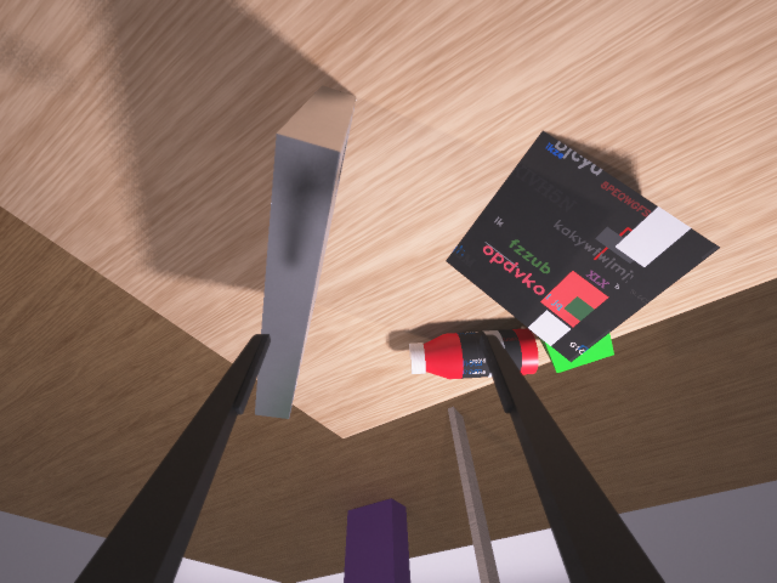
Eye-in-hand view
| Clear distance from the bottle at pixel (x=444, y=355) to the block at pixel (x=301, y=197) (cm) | 9.8 |
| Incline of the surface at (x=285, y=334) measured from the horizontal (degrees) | 0 |
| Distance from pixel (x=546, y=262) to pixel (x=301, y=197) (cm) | 19.3 |
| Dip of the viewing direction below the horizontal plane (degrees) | 52 |
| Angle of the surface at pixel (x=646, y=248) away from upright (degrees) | 55 |
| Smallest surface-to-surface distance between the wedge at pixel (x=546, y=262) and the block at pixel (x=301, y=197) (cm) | 10.0 |
